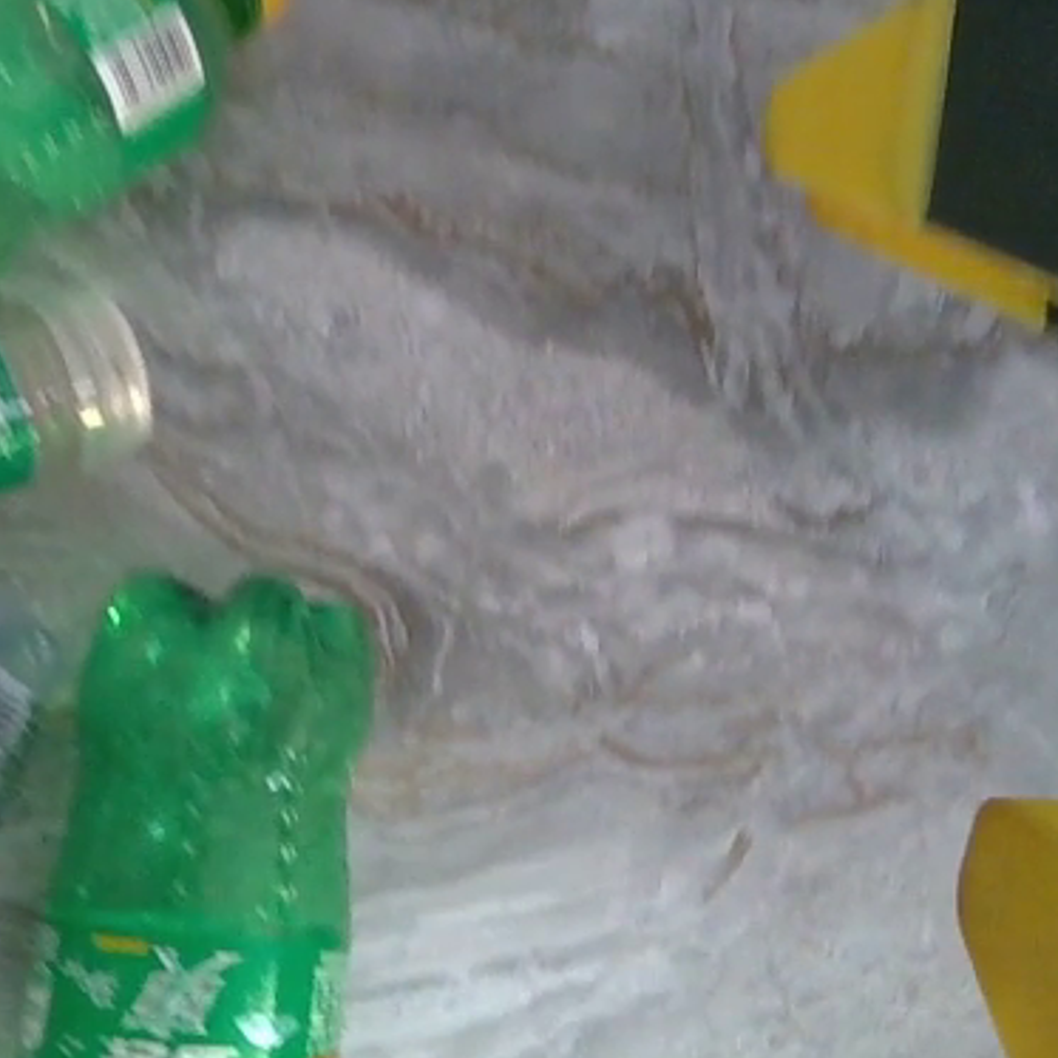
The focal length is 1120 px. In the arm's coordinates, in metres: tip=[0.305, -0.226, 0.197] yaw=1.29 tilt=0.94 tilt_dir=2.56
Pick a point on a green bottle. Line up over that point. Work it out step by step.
Green bottle: at (194, 943)
Going straight down, the gripper lands at: (157, 913)
Gap right in the picture ≈ 0.006 m
Gap up in the picture ≈ -0.004 m
Picture right, in the arm's axes = (cos(yaw), sin(yaw)) = (cos(1.29), sin(1.29)) = (0.277, 0.961)
Picture up, in the arm's axes = (-sin(yaw), cos(yaw)) = (-0.961, 0.277)
Move = gap right × picture right + gap up × picture up = 0.006 × (0.277, 0.961) + (-0.004) × (-0.961, 0.277) = (0.006, 0.005) m
Target = tip + move = (0.305, -0.226) + (0.006, 0.005) = (0.311, -0.221) m
Distance to move = √(0.006² + 0.005²) = 0.008 m
Already lined up (within 0.02 m)? 0.008 < 0.02, so yes
